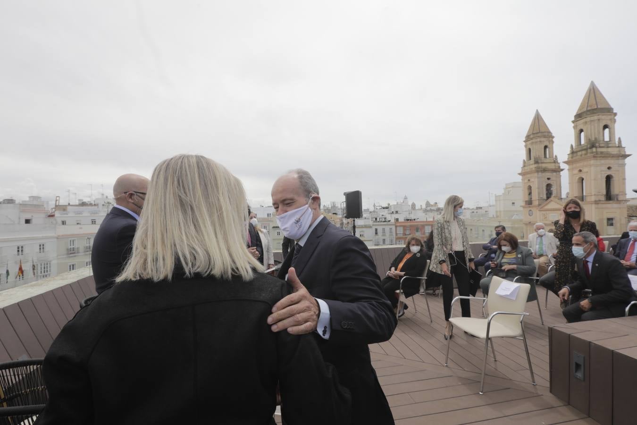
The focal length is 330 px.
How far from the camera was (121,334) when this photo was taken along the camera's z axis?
705 millimetres

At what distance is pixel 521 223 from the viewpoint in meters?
9.80

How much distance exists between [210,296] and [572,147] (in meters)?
64.1

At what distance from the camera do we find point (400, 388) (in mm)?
2793

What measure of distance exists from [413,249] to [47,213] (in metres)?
21.7

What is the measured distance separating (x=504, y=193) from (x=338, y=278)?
71922 millimetres

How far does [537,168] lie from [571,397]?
6718 centimetres

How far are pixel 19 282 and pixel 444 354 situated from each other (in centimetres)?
444

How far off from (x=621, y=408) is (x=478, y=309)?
3.41 meters

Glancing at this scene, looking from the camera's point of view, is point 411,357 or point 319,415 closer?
point 319,415

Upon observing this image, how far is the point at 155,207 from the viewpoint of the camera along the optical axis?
0.84 meters

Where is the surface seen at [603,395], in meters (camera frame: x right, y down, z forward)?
(1.81, 1.16, 2.13)

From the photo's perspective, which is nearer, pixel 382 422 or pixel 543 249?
pixel 382 422

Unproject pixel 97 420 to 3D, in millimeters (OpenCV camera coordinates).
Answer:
(-483, 456, 732)

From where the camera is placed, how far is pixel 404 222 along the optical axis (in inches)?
1102

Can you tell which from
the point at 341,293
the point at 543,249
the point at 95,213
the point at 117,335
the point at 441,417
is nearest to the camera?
the point at 117,335

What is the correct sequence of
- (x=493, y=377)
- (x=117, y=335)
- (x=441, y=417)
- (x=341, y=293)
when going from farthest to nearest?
(x=493, y=377)
(x=441, y=417)
(x=341, y=293)
(x=117, y=335)

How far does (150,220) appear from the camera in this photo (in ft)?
2.75

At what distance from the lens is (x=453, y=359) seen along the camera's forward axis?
3.35 meters

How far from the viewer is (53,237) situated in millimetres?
4820

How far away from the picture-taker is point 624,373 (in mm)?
1984

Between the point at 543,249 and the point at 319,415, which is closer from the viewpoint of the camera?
the point at 319,415

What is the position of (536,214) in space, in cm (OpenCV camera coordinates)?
(3514, 34, 5381)
